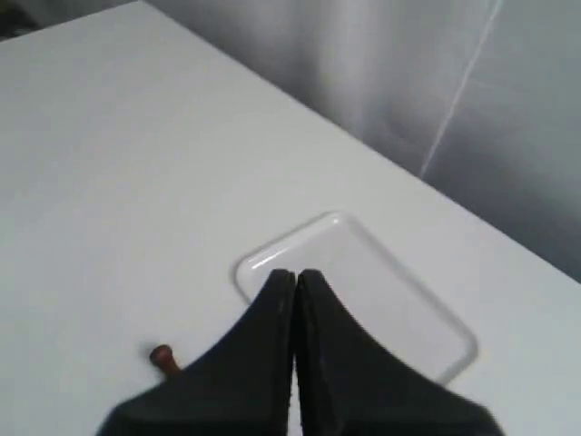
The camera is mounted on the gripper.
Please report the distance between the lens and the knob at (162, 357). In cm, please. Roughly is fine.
It's 47 cm away.

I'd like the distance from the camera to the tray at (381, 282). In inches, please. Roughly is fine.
I'd say 22 in.

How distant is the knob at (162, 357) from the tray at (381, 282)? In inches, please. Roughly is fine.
~11 in

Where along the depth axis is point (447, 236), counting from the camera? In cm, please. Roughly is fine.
Somewhere near 62 cm.

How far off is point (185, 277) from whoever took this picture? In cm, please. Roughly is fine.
The depth is 56 cm.

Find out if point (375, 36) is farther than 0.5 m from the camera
Yes

